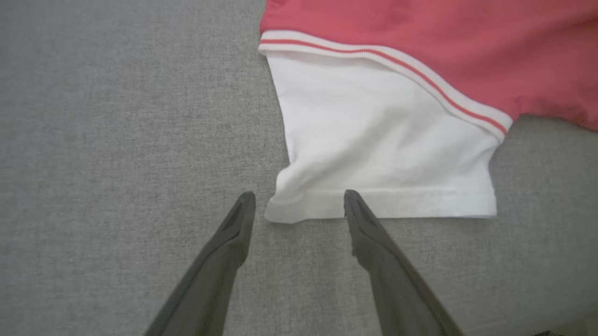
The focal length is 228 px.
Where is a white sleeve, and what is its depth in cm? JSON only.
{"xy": [383, 139], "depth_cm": 12.3}
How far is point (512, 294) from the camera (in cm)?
12.8
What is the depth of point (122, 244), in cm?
10.7
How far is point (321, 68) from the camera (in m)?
0.133
